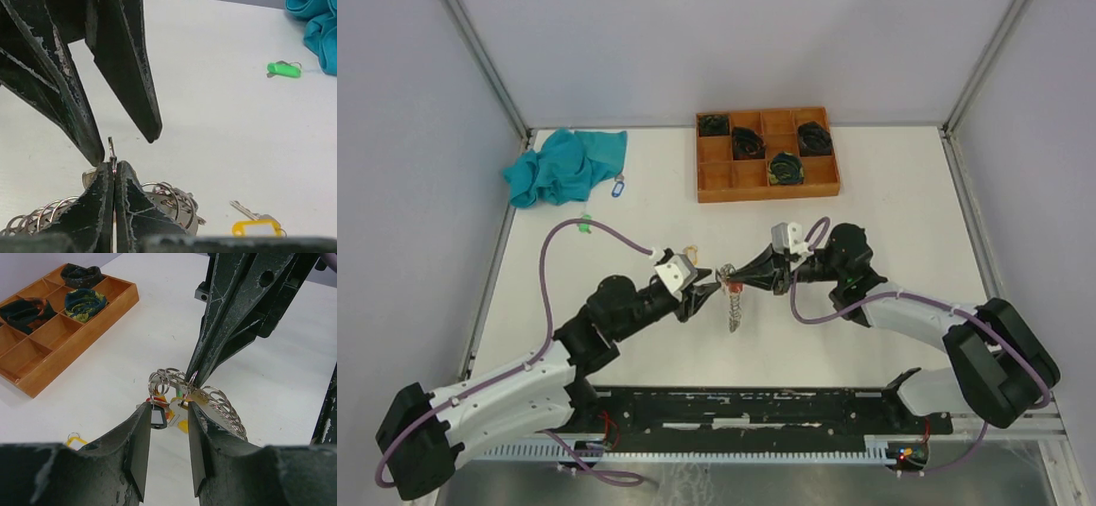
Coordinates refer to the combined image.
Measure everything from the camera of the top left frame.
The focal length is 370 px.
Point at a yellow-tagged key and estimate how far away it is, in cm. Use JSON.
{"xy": [255, 226], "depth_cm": 36.1}
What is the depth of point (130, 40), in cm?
16.1
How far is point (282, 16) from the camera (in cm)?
63.7
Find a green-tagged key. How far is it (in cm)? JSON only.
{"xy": [283, 69], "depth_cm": 53.4}
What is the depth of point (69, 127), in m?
0.170
